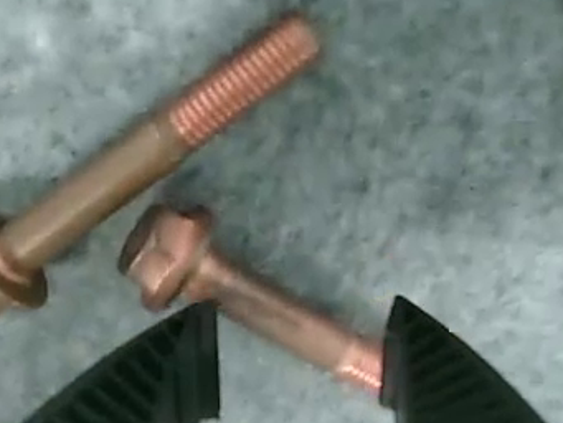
Input: I'd like the distance from the camera to the copper bolt at (x=238, y=296).
Output: 134 mm
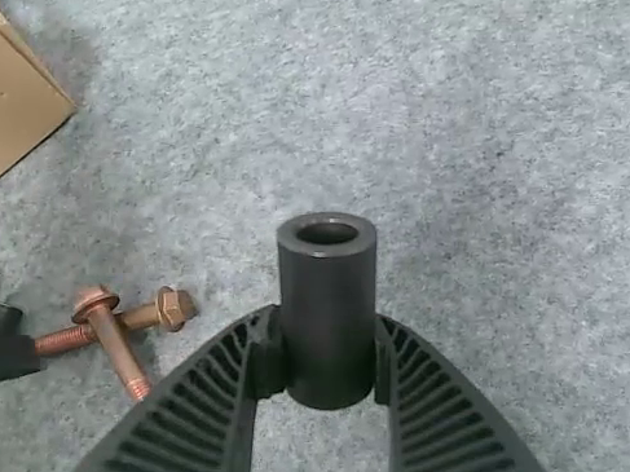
Input: I'd like the distance from the camera to the dark cylindrical sleeve at (x=326, y=290).
Output: 111 mm
